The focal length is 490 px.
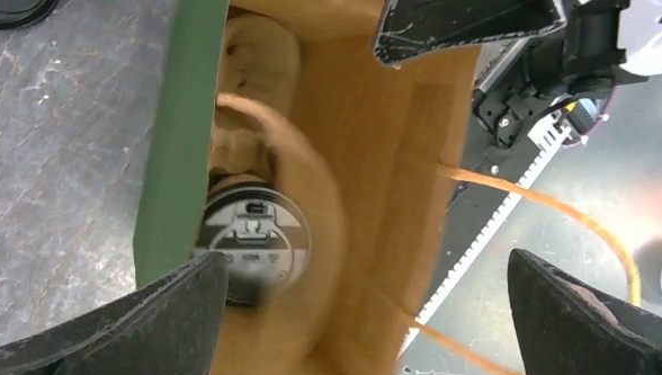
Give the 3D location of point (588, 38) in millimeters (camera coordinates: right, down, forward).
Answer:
(242, -140, 441)

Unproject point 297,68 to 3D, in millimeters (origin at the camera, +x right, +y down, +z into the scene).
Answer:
(-27, -100, 416)

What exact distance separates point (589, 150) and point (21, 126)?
60.8cm

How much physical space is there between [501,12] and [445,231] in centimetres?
37.9

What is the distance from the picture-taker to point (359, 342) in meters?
0.28

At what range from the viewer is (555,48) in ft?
1.64

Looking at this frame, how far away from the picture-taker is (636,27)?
1.315ft

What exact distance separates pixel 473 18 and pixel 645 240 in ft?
1.93

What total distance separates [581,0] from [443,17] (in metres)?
0.47

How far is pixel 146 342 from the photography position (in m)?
0.10

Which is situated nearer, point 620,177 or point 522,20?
point 522,20

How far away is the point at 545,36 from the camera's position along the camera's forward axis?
0.54 m

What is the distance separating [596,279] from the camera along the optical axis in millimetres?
600

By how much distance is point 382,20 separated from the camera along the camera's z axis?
0.20 meters

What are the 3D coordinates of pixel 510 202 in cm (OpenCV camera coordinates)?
(21.3, 1.7, 55.9)

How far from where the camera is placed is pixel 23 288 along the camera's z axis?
1.420 ft

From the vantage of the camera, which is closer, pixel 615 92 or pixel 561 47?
pixel 561 47

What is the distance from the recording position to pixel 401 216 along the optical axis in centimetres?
26.1

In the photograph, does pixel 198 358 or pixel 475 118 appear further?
pixel 475 118

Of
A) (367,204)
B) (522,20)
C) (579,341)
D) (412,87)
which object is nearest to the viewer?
(579,341)

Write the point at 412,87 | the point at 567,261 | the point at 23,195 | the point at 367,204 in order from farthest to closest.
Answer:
the point at 567,261 > the point at 23,195 > the point at 367,204 > the point at 412,87

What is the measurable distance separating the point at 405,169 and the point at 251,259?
0.440ft

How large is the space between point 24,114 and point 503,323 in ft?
1.74
